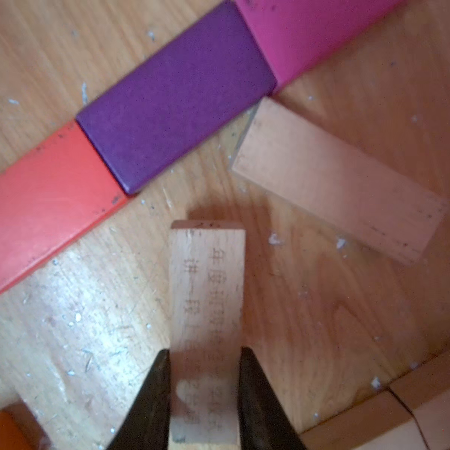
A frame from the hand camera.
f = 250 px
Is the purple block located at (176, 98)'s center x pixel coordinate less than the red block located at (28, 210)'s?
Answer: no
If the image is split into two equal columns numbered 0 and 1 from the right, which holds the magenta block located at (312, 31), column 0 or column 1?
Answer: column 0
Using screen coordinates where y increases downward, is the dy needed to move a cursor from the plain lettered block located at (207, 280) to the purple block located at (176, 98) positive or negative?
Answer: negative
Which way should the red block located at (28, 210) slide to get closer to the centre of the photo, left or right?
Answer: right
When the wrist drifts left in the image from above the plain lettered block located at (207, 280), is it going away from or toward the magenta block located at (312, 31)?
Answer: away from
